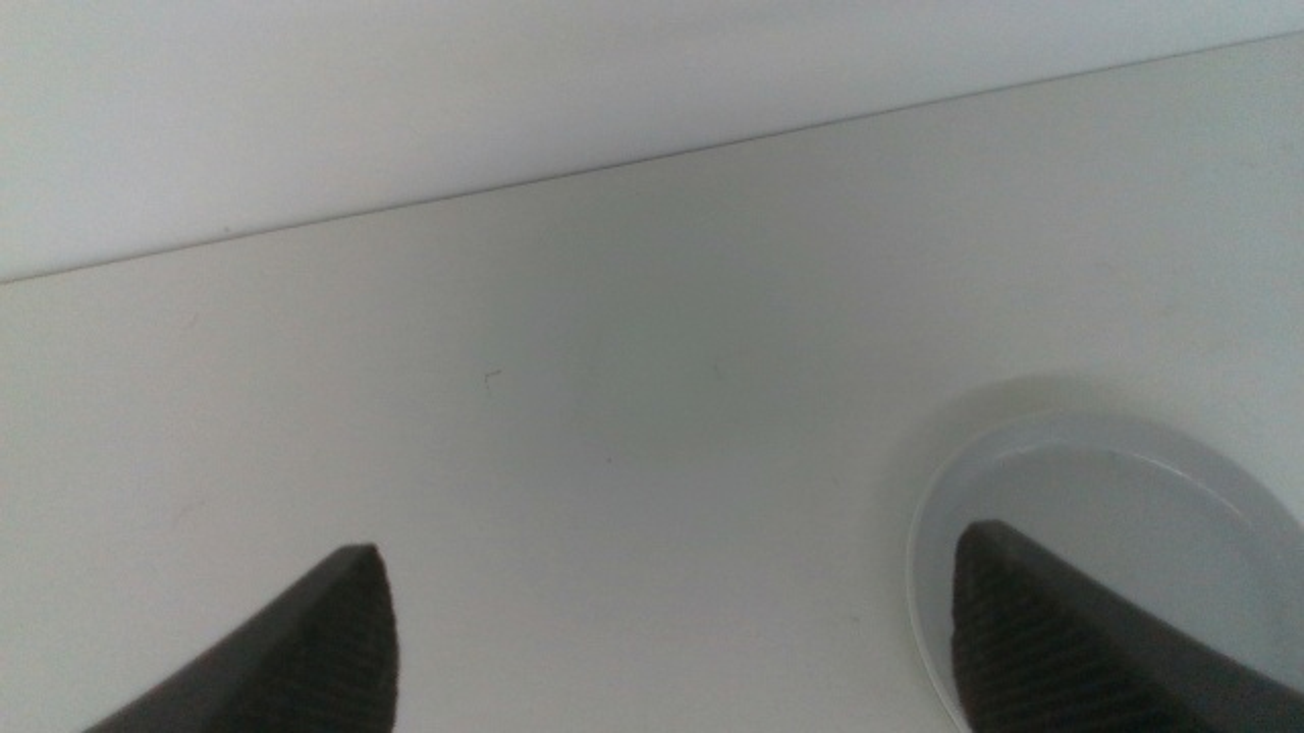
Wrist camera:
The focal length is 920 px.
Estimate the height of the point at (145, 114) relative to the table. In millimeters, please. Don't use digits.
ninety-four millimetres

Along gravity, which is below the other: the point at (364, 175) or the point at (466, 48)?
the point at (364, 175)

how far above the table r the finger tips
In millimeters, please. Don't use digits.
two hundred eighty-seven millimetres

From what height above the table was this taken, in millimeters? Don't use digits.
four hundred three millimetres

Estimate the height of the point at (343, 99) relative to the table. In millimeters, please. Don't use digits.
eighty-five millimetres

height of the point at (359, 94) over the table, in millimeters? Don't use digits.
eighty-seven millimetres

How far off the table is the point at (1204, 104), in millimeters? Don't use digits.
zero millimetres

